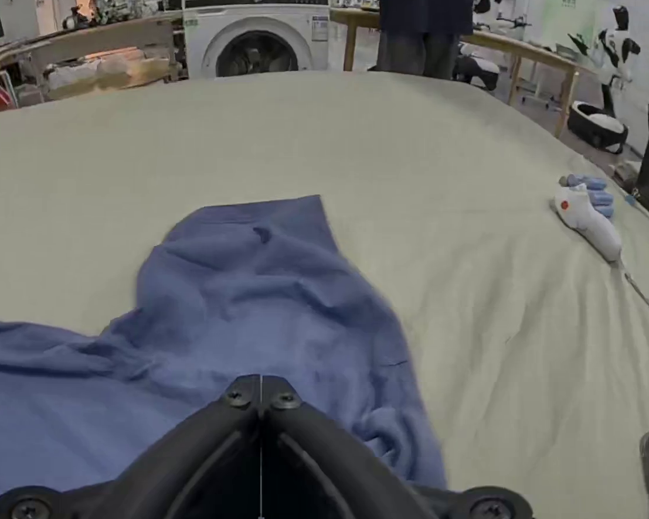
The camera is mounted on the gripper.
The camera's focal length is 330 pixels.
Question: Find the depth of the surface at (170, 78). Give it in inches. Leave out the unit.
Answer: 53.3

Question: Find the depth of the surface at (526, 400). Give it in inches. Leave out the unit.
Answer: 8.4

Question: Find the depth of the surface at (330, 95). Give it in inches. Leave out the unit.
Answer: 25.9

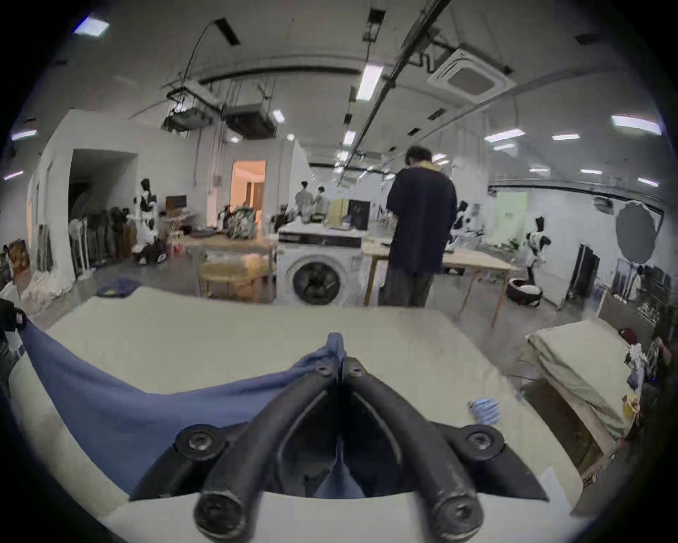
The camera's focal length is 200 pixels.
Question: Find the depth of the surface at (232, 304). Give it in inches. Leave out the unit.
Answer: 34.1

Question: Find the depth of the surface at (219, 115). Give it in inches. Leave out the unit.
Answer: 150.9

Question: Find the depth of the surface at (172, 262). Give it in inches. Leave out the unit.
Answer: 114.9

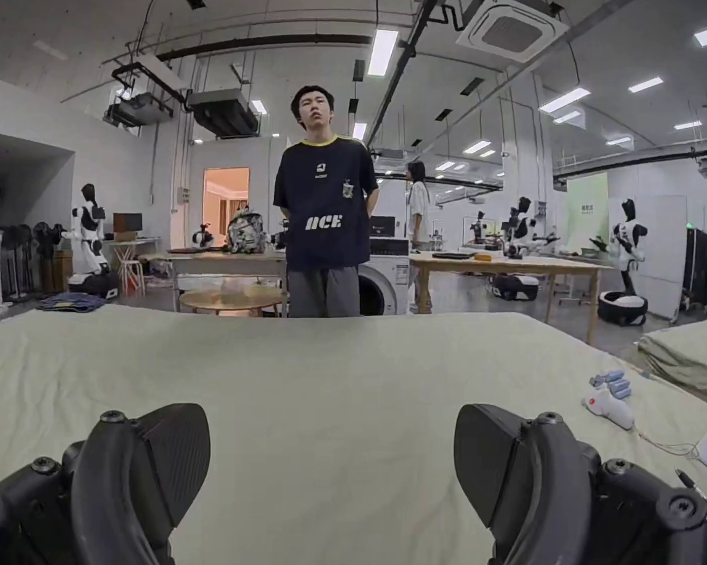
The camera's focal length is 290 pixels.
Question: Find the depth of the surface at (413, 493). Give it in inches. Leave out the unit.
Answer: 11.4

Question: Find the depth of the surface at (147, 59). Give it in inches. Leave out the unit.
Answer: 96.5

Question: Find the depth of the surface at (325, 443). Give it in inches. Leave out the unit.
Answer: 15.0

